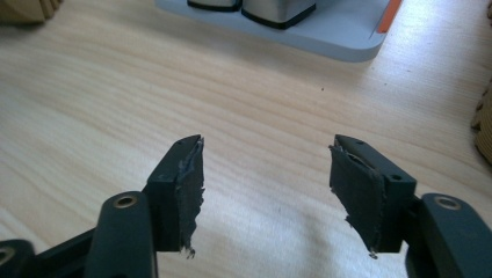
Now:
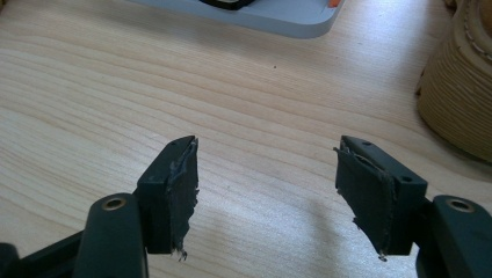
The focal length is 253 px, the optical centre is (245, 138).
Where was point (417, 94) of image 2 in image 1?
[474, 128]
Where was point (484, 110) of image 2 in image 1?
out of view
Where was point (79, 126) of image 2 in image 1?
[128, 134]
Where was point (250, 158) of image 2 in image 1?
[299, 181]
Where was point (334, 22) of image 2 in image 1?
[381, 47]
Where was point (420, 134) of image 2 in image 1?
[479, 171]
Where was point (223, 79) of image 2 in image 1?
[270, 97]
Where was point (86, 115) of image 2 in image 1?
[134, 123]
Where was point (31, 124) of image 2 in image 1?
[82, 128]
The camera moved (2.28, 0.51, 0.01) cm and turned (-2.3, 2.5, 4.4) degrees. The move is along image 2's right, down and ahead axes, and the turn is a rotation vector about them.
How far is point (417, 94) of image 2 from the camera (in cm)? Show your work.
Match in image 1: (474, 128)
Lens distortion: small
Without the rotation = (474, 128) rotated by (2.3, -2.5, -4.4) degrees = (454, 102)
Shift in x = 454 - 417 = 37 px
Pixels from centre = 454 - 245 = 209 px
Depth = (focal length * move right - pixels from centre * move ahead) / shift = (253 * 2.28 - 209 * 0.01) / 37 = (576.84 - 2.09) / 37 = 574.75 / 37 = 15.5 cm
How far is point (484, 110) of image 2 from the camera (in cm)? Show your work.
Match in image 1: out of view, so can't triangulate
Depth by eye ~ 11.4 cm
